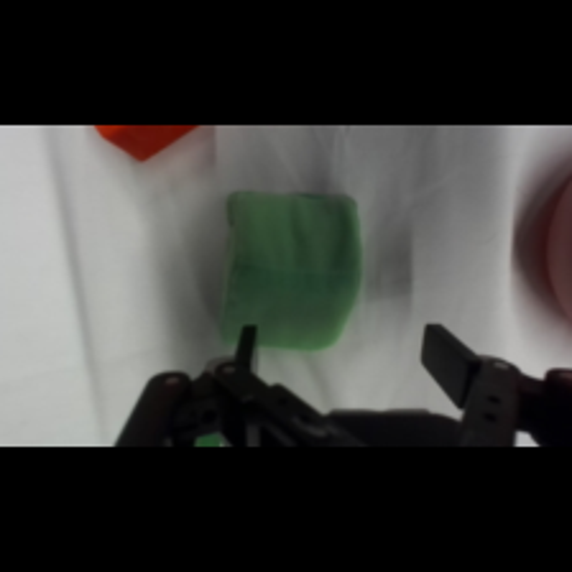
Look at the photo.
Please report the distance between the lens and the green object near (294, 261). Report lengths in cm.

16.5

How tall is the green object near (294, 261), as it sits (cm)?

3.9

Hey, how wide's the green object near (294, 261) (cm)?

7.0

